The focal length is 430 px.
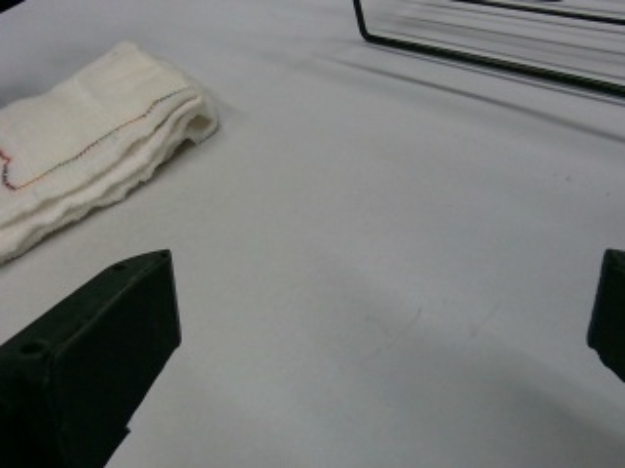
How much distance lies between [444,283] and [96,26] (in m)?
0.417

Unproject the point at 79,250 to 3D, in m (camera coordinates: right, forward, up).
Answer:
(-0.111, 0.211, -0.008)

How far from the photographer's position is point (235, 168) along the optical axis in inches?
8.56

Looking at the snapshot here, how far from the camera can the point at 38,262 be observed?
0.214 m

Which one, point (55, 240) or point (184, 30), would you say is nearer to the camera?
point (55, 240)

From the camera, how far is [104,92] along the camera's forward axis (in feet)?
0.884

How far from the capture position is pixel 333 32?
28.0 centimetres

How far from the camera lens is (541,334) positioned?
0.410ft

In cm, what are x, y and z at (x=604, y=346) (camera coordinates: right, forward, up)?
(5.9, 8.2, -2.3)

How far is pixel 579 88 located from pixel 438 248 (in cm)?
11.0

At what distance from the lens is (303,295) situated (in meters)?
0.159

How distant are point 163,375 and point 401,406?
0.278ft

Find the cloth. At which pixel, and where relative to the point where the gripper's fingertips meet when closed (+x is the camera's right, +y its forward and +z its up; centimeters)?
(67, 147), offset (-15.2, 13.3, 5.5)

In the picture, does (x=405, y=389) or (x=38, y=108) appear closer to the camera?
(x=405, y=389)

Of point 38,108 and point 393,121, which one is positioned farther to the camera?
point 38,108

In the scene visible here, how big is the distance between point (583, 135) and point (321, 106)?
0.128 metres

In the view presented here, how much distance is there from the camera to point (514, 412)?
0.375ft

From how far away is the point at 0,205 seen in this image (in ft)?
0.756
